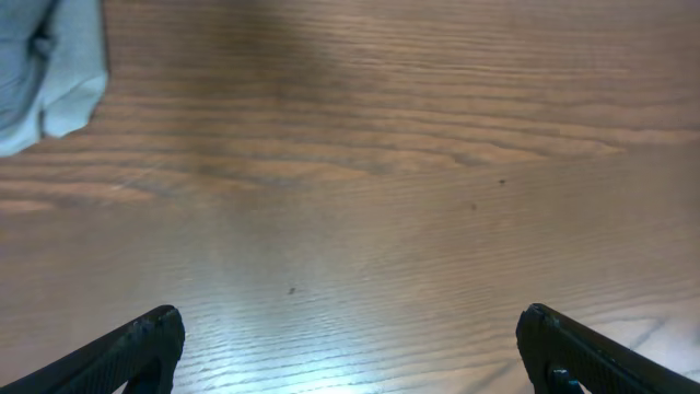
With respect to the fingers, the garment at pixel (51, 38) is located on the left.
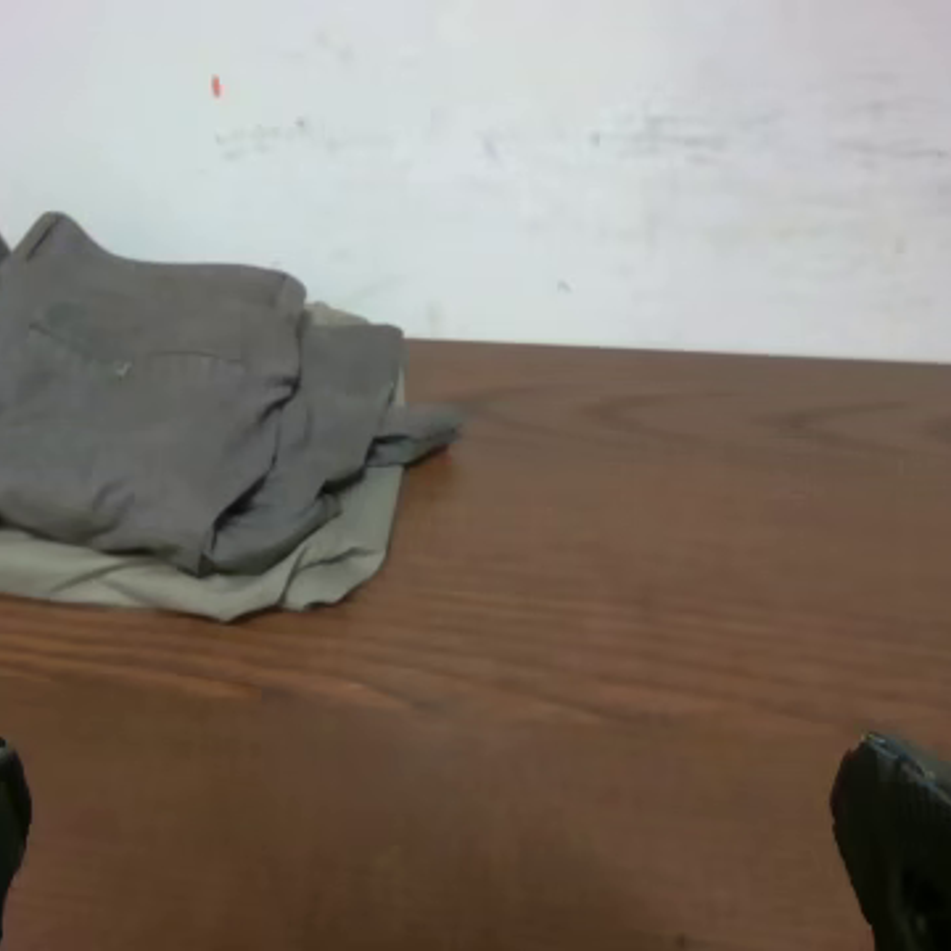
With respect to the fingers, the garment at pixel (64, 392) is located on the left.
